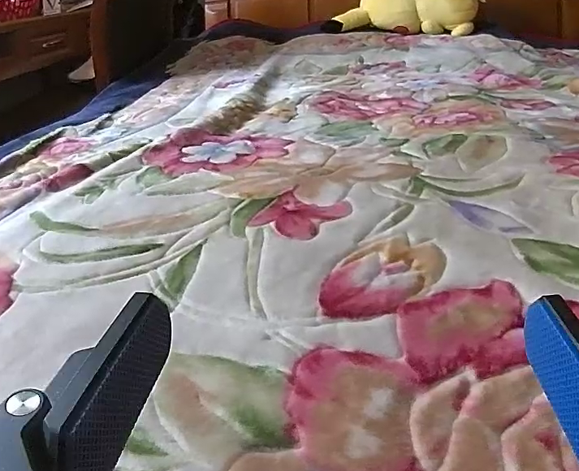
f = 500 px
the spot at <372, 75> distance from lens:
1115 millimetres
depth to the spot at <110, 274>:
372 millimetres
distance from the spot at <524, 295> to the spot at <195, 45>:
1520 millimetres
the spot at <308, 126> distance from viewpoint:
725 millimetres
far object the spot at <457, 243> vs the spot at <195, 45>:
the spot at <195, 45>
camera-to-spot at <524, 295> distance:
300 millimetres
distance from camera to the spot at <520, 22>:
1522 millimetres
